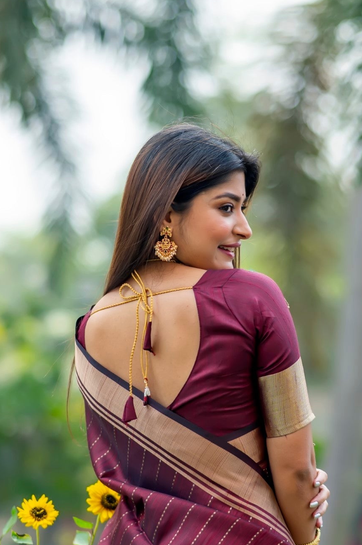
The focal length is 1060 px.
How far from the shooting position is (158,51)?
22.9 ft

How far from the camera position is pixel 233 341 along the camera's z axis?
2074mm

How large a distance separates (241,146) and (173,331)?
524 millimetres

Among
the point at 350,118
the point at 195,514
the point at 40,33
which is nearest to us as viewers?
the point at 195,514

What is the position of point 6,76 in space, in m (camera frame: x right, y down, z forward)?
(-1.17, -1.32, 7.14)

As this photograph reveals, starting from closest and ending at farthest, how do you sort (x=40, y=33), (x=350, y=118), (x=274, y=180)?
(x=350, y=118)
(x=274, y=180)
(x=40, y=33)

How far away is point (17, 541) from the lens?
2613 millimetres

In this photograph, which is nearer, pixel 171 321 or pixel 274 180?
pixel 171 321

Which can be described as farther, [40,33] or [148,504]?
[40,33]

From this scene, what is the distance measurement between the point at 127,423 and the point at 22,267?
37.7 meters

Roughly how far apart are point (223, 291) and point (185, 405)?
238mm

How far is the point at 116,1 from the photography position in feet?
24.3

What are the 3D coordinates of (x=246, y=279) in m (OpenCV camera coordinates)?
(0.13, 0.01, 2.14)

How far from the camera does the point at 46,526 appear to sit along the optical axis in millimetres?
2639

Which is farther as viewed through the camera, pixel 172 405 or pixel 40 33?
pixel 40 33

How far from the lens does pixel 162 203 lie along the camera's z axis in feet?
7.24

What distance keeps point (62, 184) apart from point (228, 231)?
613 centimetres

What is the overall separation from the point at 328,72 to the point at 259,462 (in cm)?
450

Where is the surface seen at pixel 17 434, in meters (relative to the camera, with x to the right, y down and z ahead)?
(-1.43, 1.42, 9.28)

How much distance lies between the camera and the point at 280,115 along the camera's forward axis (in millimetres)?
6251

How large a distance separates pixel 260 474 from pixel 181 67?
511 centimetres

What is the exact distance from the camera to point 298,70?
631cm

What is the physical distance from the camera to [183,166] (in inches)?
87.5
